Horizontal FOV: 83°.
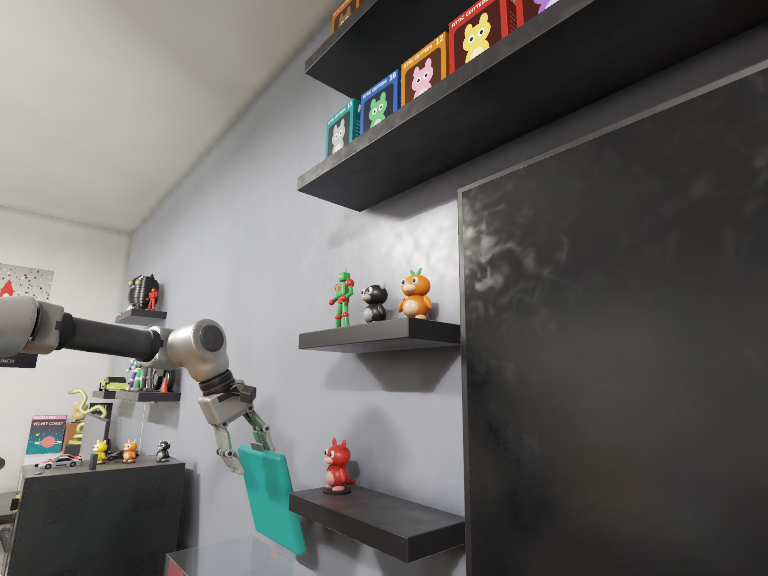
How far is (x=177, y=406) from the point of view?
171.1cm

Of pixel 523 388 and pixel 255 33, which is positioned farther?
pixel 255 33

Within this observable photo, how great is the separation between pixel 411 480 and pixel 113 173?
2219 mm

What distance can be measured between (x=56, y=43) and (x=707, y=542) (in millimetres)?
1896

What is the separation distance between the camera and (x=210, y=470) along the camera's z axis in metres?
1.365

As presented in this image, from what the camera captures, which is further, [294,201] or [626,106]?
[294,201]

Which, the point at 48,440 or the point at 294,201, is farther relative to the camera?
the point at 48,440

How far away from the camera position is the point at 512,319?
0.545 metres

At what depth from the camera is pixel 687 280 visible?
409 mm

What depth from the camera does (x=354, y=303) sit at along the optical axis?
925mm

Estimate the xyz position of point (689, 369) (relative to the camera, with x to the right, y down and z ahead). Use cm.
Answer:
(28.0, 7.5, 39.6)

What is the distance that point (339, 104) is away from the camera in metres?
1.110

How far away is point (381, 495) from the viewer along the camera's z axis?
0.750m

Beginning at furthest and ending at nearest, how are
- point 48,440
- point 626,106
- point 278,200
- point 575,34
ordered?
1. point 48,440
2. point 278,200
3. point 626,106
4. point 575,34

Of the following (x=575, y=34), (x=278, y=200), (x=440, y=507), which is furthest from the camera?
(x=278, y=200)

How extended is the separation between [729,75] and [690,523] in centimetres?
41.2

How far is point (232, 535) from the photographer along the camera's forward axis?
3.878 ft

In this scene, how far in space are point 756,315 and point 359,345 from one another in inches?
20.02

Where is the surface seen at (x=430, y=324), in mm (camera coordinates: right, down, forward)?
(68, 53, 631)

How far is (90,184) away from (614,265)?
8.659ft

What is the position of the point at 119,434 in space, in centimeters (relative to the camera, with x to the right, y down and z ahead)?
(-146.1, 80.9, 239.3)

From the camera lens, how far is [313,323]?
1.038m

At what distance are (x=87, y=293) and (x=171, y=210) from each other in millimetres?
1053
